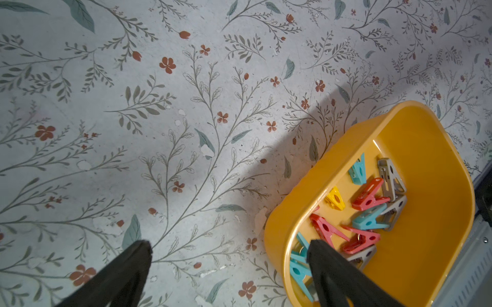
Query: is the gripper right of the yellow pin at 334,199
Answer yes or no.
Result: no
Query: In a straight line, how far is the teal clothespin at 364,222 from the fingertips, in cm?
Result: ~21.0 centimeters
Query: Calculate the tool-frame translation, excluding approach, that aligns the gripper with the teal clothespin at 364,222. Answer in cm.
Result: 16.4 centimeters to the right; 8.9 centimeters down
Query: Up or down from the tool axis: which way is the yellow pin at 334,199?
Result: down
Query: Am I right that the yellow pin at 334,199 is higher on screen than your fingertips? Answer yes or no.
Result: yes
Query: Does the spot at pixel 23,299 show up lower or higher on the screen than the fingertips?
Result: lower
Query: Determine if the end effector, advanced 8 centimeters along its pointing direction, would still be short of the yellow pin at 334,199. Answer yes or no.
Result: yes
